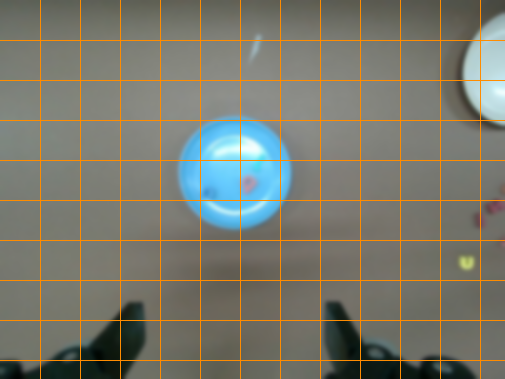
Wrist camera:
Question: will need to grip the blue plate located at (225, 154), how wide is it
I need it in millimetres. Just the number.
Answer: 199

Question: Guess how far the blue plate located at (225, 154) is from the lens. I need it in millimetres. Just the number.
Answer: 554

